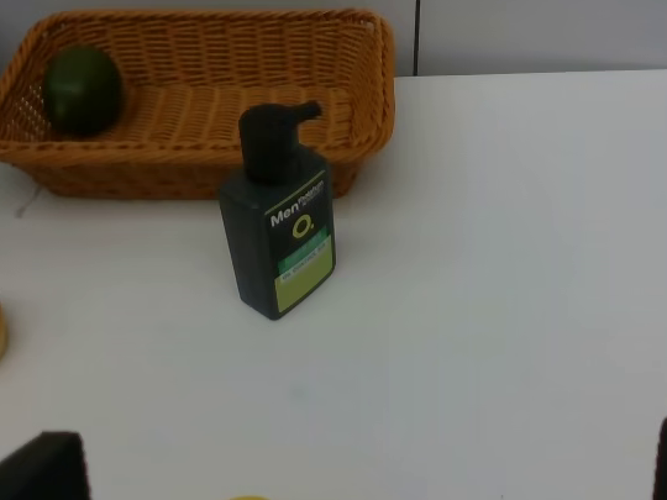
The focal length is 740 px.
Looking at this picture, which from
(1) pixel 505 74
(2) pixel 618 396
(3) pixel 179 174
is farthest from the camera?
(1) pixel 505 74

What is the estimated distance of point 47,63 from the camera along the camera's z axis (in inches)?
24.50

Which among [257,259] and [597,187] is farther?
[597,187]

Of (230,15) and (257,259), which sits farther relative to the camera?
(230,15)

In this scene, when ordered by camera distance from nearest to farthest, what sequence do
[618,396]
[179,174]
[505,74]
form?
1. [618,396]
2. [179,174]
3. [505,74]

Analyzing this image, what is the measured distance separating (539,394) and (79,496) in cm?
36.9

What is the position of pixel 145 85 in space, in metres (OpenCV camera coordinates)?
(-0.170, -0.148, 0.683)

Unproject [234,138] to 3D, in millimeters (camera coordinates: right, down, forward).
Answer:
(-83, -93, 629)

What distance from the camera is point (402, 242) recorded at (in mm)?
536

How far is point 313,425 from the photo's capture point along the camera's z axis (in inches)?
17.35

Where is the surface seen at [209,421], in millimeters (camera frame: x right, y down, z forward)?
(-75, 104, 448)

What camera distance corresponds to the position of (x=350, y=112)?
0.64 m

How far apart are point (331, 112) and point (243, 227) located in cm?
23.5

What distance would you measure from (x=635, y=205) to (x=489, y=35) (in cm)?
21.7

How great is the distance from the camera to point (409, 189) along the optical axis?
0.57m

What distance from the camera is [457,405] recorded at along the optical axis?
44.2cm

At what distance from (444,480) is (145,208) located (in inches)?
12.26

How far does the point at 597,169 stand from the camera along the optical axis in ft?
1.88

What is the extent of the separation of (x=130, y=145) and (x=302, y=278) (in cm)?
15.1

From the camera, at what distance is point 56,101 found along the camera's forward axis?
597 millimetres

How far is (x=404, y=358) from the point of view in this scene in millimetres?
468

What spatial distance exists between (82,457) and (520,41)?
62.9 centimetres

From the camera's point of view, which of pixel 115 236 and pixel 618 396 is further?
pixel 115 236
